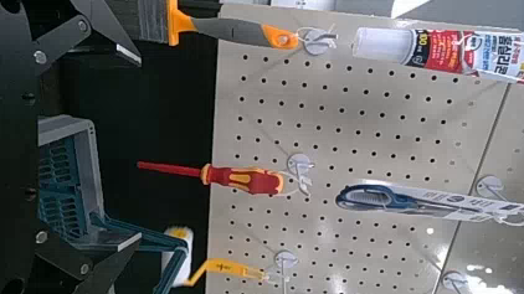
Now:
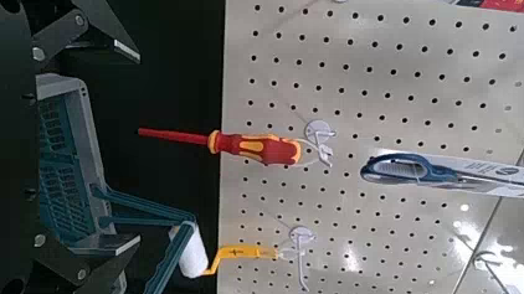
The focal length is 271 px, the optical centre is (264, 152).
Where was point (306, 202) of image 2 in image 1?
[289, 228]
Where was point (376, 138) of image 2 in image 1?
[350, 169]
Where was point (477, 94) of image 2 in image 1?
[432, 132]
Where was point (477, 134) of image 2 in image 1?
[435, 166]
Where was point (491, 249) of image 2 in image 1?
[456, 269]
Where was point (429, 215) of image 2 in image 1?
[399, 238]
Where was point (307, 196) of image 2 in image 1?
[290, 222]
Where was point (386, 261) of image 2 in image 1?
[364, 282]
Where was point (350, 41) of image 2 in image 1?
[325, 87]
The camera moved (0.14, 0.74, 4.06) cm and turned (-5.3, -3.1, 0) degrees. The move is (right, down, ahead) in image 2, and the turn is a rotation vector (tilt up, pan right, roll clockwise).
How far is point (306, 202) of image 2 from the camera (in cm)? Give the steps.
Match in image 1: (289, 228)
Lens distortion: small
With the camera's turn undone = (289, 228) rotated by (5.3, 3.1, 0) degrees = (303, 202)
Disparity in x = 303 - 306 = -3 px, too small to triangulate
Depth: about 40.8 cm
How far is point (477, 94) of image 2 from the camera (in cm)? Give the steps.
Match in image 1: (432, 132)
Lens distortion: small
With the camera's turn undone = (432, 132) rotated by (5.3, 3.1, 0) degrees = (455, 105)
Disparity in x = 455 - 477 = -22 px
Pixels from centre = 455 - 264 = 191 px
Depth = (focal length * move right - pixels from centre * move ahead) / disparity = (271 * 0.14 - 191 * 4.06) / (-22) = (37.94 - 775.46) / (-22) = -737.52 / (-22) = 33.5 cm
